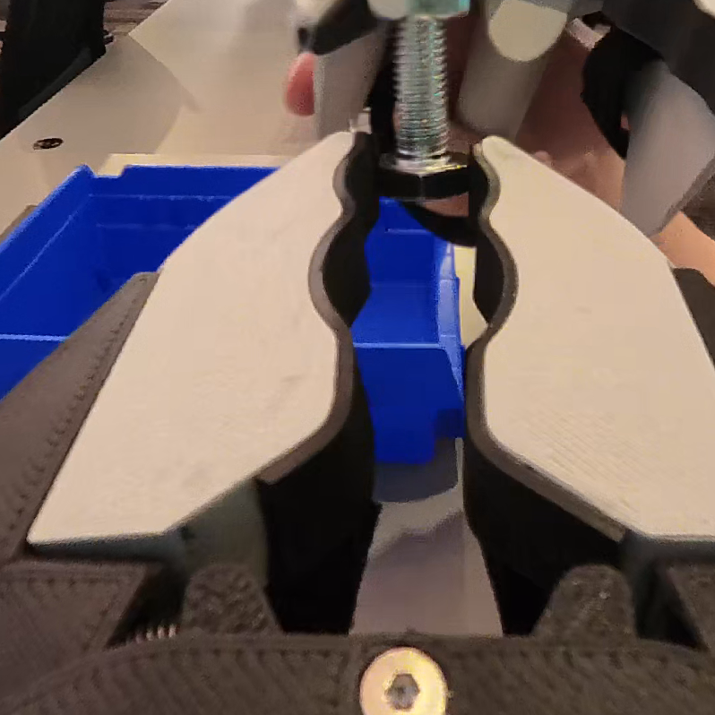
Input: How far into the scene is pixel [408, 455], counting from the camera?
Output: 45.6cm, roughly.
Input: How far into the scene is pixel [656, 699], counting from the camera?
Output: 5.5cm, roughly.
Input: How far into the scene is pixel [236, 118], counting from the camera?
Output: 97.9cm, roughly.
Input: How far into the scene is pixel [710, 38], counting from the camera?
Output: 12.9cm, roughly.
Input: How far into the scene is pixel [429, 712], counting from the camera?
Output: 5.8cm, roughly.
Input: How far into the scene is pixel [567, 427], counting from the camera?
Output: 7.5cm, roughly.
